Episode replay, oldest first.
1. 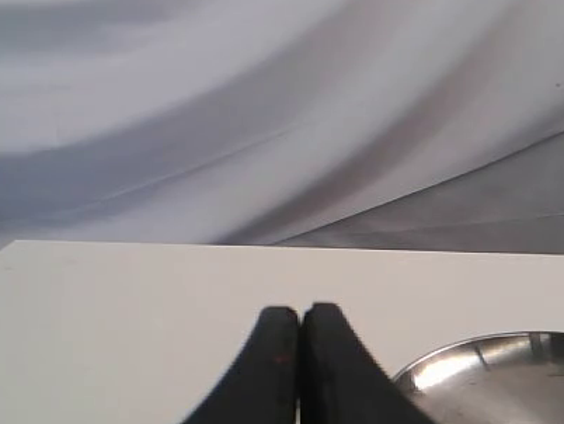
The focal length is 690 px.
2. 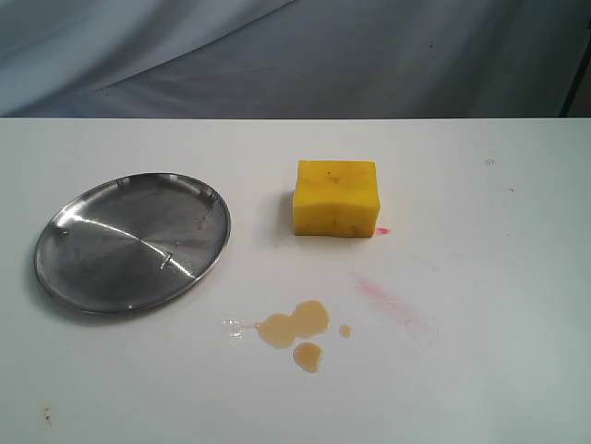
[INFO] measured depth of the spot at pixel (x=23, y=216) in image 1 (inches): 49.2
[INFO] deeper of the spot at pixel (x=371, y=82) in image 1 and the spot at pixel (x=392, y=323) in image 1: spot at pixel (x=371, y=82) in image 1
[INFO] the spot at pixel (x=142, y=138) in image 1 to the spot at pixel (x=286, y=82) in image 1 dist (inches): 10.6
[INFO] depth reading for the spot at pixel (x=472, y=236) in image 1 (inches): 49.6
